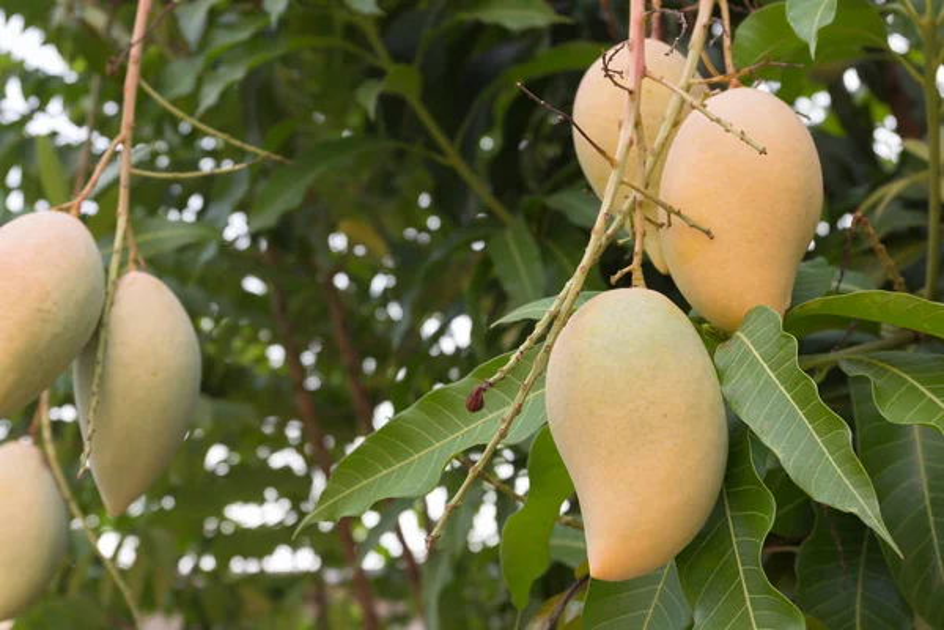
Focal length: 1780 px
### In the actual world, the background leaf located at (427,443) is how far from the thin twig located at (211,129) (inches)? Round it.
about 12 in

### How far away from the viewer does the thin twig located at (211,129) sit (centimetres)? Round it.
about 109 cm

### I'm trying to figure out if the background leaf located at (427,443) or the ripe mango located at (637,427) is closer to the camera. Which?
the ripe mango

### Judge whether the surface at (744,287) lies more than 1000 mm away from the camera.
no

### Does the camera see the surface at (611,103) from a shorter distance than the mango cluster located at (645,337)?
no

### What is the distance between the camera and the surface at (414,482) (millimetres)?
about 860 mm

